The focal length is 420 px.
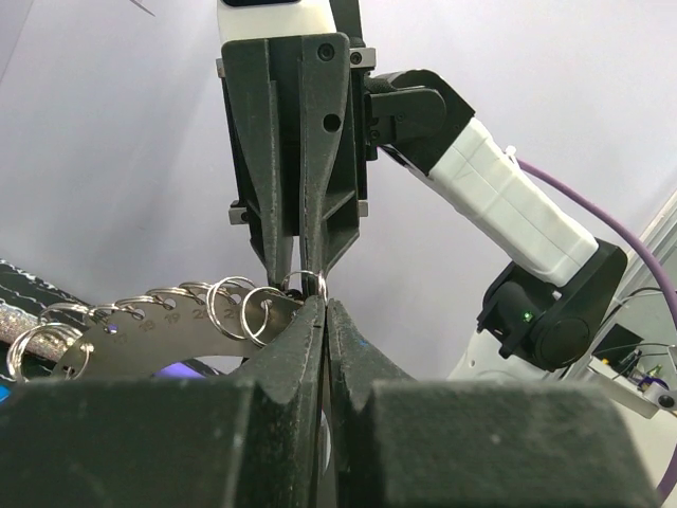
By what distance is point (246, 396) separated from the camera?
33mm

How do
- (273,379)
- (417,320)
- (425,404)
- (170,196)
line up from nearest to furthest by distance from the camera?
(425,404), (273,379), (170,196), (417,320)

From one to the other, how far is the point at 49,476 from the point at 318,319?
9.1cm

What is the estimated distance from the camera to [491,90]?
636 mm

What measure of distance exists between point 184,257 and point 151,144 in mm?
190

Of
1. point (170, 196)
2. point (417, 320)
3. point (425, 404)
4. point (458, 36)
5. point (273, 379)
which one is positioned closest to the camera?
point (425, 404)

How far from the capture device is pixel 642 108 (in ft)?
2.103

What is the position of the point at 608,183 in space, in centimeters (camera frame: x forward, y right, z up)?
(66.8, 45.3, 12.0)

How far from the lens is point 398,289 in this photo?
28.00 inches

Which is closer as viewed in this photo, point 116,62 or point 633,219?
point 116,62

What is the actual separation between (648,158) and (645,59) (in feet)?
0.489

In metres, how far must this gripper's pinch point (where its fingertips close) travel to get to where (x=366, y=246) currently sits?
0.548

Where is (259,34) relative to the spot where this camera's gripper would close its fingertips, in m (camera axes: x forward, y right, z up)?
(0.042, -0.031, 0.122)

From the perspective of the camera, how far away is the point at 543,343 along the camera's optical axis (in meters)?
0.380

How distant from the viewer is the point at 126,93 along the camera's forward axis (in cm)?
64.7

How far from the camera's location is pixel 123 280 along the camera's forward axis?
711mm

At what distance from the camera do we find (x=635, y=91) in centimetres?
63.5

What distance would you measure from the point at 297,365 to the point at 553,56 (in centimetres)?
72.0

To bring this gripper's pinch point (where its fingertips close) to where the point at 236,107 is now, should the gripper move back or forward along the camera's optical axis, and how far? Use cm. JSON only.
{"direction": "forward", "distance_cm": 3.9}

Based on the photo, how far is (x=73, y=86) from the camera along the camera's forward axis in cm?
64.7

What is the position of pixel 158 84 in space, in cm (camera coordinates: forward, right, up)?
(64.4, -27.1, 27.1)

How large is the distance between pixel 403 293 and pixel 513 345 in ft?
1.054

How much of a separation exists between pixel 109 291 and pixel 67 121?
287 millimetres

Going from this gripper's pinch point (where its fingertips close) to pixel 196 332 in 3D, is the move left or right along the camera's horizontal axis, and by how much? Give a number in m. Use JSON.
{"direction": "left", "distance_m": 0.046}

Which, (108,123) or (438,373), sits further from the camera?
(438,373)

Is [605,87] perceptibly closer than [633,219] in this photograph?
Yes

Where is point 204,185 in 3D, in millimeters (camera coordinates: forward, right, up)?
(671, -204, 116)
